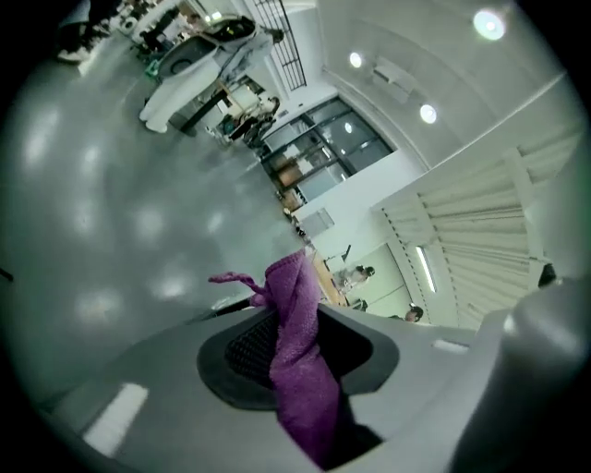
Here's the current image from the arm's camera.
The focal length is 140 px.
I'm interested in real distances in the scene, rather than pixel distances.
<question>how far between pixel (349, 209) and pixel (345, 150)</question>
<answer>214 centimeters</answer>
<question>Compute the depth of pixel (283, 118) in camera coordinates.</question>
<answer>427 centimeters</answer>
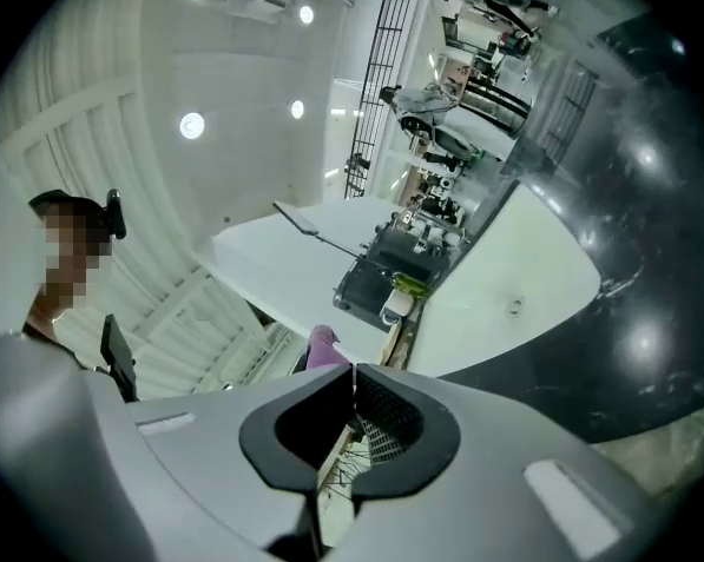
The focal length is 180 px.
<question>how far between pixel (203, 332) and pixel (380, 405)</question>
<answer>305 centimeters</answer>
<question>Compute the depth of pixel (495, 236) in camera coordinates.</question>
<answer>29 centimeters</answer>
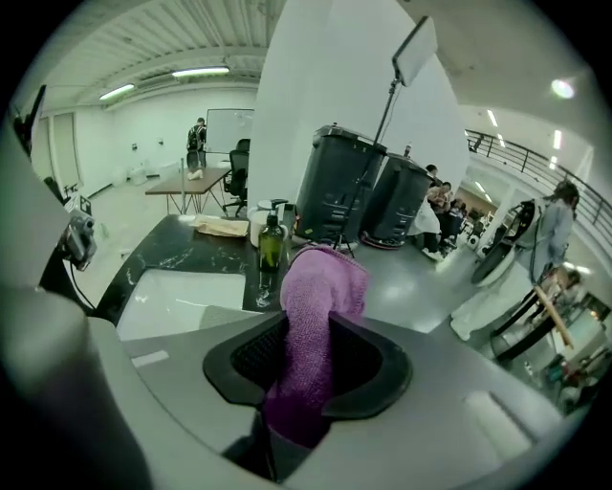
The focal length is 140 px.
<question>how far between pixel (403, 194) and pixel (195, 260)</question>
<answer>174 centimeters</answer>
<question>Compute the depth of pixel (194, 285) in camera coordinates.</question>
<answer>29 centimeters</answer>
